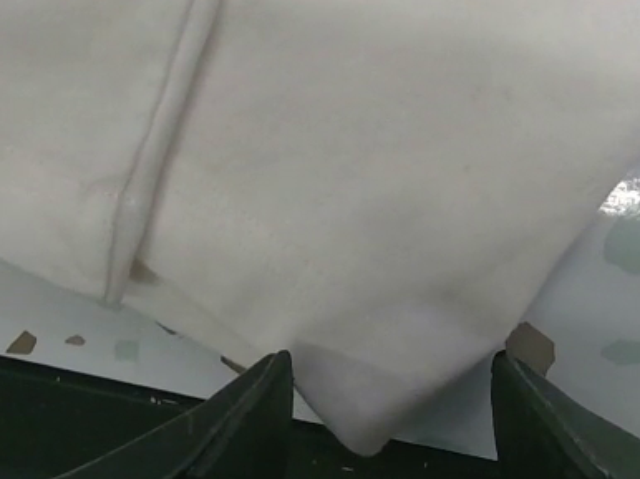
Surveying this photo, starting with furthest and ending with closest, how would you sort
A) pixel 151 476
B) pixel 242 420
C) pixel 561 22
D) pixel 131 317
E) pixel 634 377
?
pixel 131 317, pixel 634 377, pixel 561 22, pixel 242 420, pixel 151 476

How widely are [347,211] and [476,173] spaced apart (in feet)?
0.095

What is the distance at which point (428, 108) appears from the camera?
13.4cm

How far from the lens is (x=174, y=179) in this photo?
0.488ft

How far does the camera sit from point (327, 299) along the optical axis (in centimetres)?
14.7

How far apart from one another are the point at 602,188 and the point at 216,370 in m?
0.103

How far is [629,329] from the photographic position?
143 millimetres

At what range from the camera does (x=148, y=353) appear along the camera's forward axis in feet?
0.561

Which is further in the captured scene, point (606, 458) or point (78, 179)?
point (78, 179)

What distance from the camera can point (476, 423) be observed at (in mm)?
159

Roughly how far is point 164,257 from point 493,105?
79 millimetres

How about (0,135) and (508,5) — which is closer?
(508,5)

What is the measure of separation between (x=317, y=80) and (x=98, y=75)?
1.79 inches

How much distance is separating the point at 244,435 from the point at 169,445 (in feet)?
0.043

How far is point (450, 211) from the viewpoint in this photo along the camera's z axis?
13.8cm

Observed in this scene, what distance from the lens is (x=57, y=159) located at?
150 millimetres

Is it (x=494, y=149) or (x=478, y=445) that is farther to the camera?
(x=478, y=445)

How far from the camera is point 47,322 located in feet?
0.569

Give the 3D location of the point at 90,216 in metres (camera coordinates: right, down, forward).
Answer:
(-0.049, -0.005, 0.149)

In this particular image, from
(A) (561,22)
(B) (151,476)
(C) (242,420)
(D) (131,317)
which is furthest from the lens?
(D) (131,317)

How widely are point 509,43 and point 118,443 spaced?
141mm

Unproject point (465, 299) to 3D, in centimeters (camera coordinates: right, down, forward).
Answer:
(3.2, 1.3, 14.2)

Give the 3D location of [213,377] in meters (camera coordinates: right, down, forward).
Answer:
(-0.027, 0.036, 0.169)
